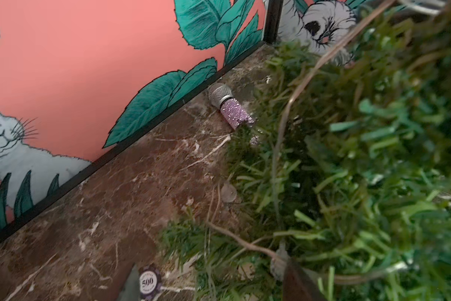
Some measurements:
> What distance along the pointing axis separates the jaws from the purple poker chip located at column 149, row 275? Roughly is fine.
175 millimetres.
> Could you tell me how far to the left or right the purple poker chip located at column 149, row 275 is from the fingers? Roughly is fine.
Left 86 millimetres.
